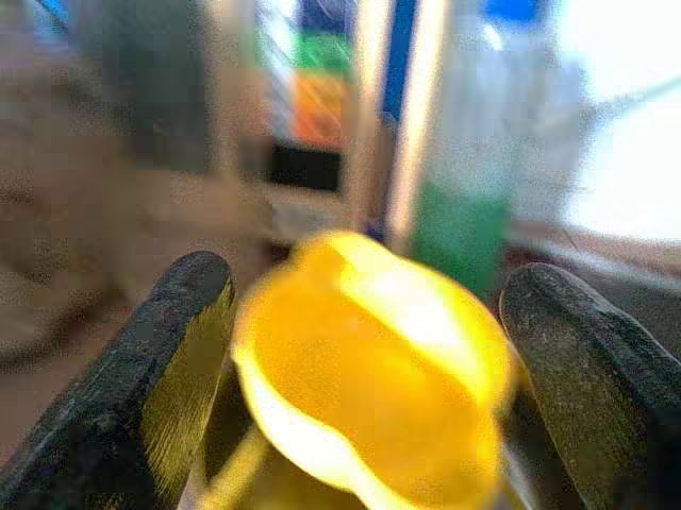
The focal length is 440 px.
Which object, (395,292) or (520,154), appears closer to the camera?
(395,292)

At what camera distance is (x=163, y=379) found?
2.46 inches

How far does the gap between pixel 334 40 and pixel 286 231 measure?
0.123 meters

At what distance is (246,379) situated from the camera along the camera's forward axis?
0.510 feet

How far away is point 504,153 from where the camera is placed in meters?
0.244

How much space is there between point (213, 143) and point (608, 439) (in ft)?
0.792

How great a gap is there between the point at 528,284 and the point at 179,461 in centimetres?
7.6

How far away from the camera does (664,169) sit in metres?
0.406

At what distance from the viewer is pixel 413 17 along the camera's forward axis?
0.736 ft

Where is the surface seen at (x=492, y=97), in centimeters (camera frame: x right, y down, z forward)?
(8.0, -8.5, 22.9)

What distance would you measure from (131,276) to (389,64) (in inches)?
7.48

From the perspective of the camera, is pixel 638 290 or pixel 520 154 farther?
pixel 638 290

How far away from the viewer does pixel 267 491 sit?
15.2 centimetres

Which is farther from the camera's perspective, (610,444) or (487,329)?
(487,329)

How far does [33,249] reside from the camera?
197mm

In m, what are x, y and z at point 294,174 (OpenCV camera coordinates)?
(-0.032, -0.052, 0.276)

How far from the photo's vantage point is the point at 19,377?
0.210 m
